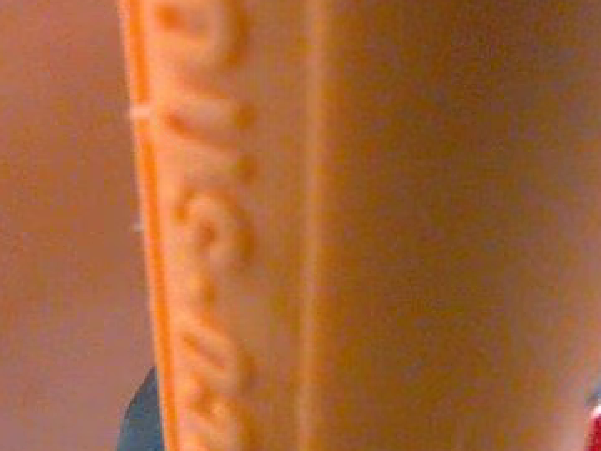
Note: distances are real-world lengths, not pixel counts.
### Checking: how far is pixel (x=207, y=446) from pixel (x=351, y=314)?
Around 2 cm.

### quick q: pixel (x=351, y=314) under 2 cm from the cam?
No.

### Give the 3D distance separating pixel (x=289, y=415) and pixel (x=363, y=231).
Around 2 cm.

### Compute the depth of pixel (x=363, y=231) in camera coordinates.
Around 5 cm.

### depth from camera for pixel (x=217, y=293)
Around 6 cm.

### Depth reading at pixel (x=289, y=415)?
Around 6 cm.

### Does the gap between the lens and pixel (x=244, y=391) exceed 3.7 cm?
Yes.

